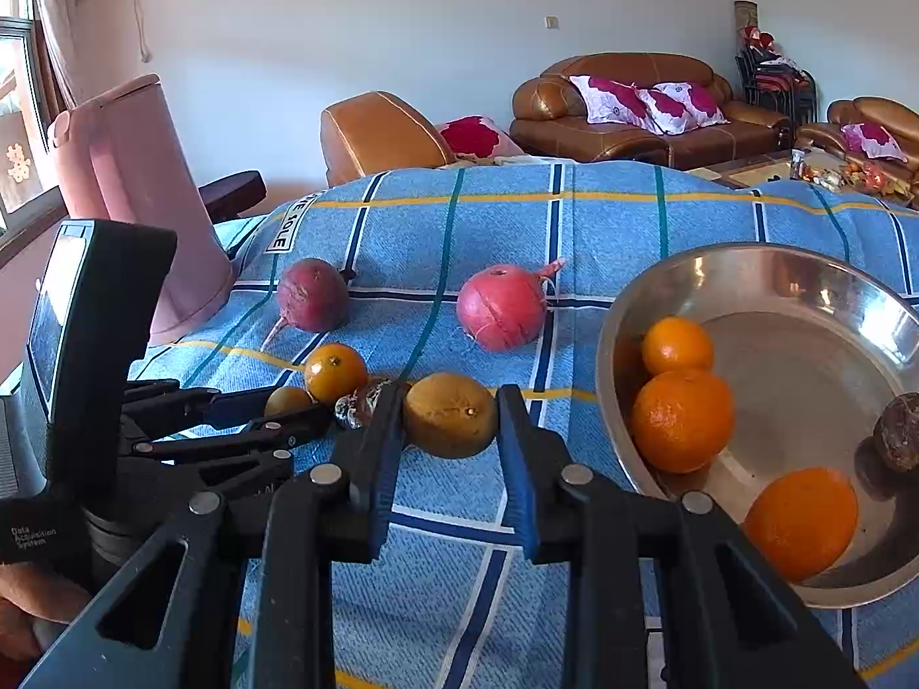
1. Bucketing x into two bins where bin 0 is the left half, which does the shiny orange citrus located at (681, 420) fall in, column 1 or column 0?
column 1
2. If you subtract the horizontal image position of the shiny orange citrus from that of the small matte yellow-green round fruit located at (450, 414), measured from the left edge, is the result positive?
no
